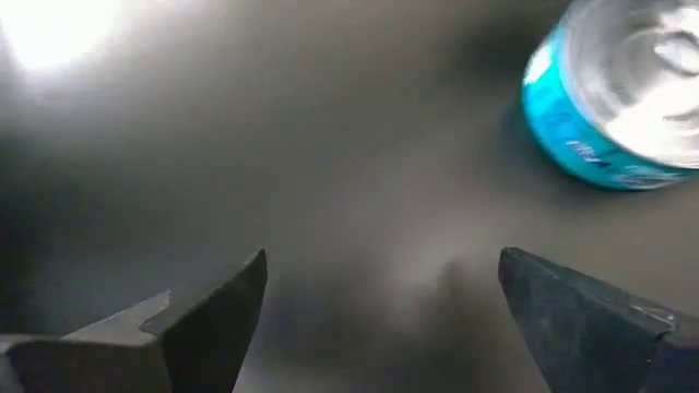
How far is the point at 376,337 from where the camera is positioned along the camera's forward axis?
0.459 ft

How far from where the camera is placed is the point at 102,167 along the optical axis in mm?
157

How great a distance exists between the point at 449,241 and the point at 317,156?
2.67 inches

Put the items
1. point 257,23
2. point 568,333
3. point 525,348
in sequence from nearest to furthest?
point 568,333 → point 525,348 → point 257,23

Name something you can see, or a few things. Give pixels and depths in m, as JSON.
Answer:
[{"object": "teal tin", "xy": [617, 98], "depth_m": 0.124}]

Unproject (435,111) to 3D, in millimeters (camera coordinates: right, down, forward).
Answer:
(38, -40, 162)

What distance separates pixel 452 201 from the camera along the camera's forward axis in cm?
15.2

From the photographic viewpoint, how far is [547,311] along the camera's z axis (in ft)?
0.275

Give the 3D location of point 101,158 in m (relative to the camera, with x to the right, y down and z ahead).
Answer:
(-0.114, -0.019, 0.158)

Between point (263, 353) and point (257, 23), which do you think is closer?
point (263, 353)

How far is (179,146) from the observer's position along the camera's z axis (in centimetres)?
16.0

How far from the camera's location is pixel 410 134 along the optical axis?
0.160m

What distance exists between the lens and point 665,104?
0.122 metres

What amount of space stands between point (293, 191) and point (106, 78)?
4.24 inches

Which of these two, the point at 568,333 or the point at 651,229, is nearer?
the point at 568,333

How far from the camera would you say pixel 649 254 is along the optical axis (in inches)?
5.74

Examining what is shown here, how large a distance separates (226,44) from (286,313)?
0.130m
